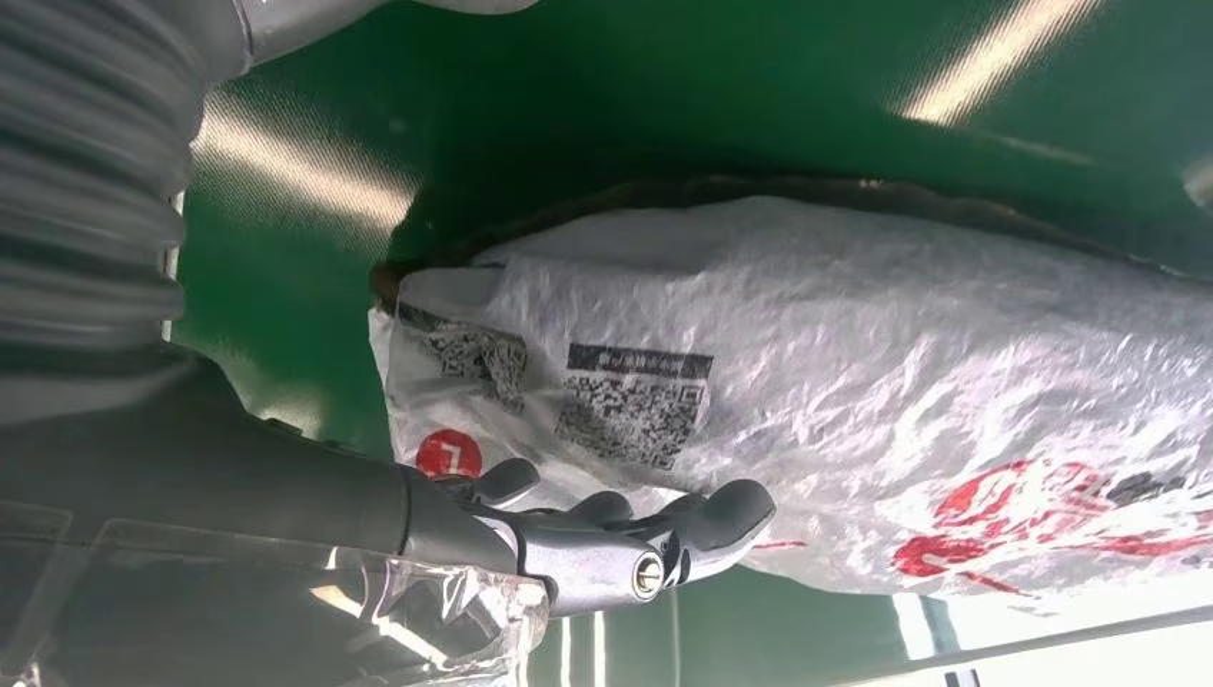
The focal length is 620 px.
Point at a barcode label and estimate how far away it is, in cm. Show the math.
Pixel: (630, 411)
Opposite edges: (566, 393), (697, 415)
Apparent span = √((697 − 566)² + (415 − 393)²) = 133 px
Physical span ≈ 1.8 cm
Distance = focal length × physical span / apparent span = 620 × 1.8 / 133 = 8.4 cm
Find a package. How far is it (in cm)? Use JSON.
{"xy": [946, 375], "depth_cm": 8.4}
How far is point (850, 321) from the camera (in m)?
0.081
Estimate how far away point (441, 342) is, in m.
0.094
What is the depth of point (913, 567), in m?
0.117
